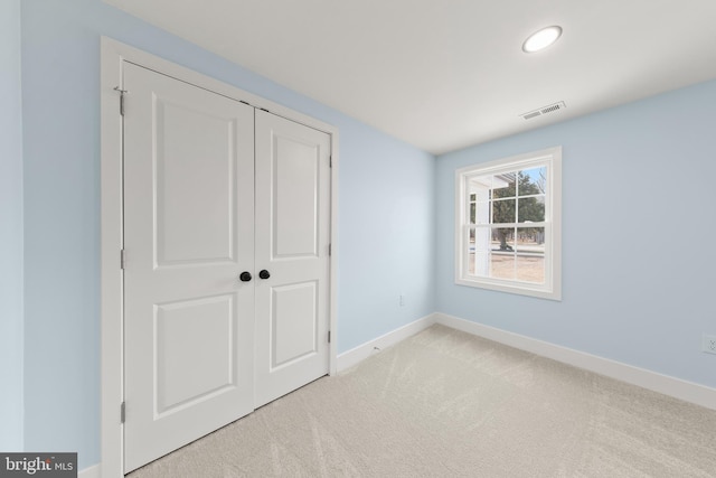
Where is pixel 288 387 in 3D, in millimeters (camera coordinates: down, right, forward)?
(1188, -558, 1946)

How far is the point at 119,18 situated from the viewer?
127 centimetres

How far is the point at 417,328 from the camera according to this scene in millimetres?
3229

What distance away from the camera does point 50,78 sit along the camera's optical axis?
112 cm

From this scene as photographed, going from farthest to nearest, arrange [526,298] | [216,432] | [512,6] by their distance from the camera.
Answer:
1. [526,298]
2. [216,432]
3. [512,6]

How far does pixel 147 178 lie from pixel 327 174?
1.25 m

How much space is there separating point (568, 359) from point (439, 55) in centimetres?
298

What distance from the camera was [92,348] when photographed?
1208 mm

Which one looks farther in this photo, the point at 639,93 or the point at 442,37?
the point at 639,93

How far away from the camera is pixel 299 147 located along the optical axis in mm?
1993

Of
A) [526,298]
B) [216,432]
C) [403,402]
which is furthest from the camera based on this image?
[526,298]

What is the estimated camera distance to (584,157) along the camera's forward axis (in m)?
2.35

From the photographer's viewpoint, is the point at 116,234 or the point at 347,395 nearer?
the point at 116,234

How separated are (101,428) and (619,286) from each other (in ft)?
12.5

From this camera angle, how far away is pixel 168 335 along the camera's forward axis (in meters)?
1.42

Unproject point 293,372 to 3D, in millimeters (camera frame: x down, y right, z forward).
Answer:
(1082, -523, 1982)

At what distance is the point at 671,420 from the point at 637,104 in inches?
96.2

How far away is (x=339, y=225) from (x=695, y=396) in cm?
307

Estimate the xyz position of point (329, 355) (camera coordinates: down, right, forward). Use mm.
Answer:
(1062, -260, 2227)

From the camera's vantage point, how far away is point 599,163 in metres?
2.28

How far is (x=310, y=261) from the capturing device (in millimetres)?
2102

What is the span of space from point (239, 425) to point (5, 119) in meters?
1.91

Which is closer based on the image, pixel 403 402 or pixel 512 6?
pixel 512 6
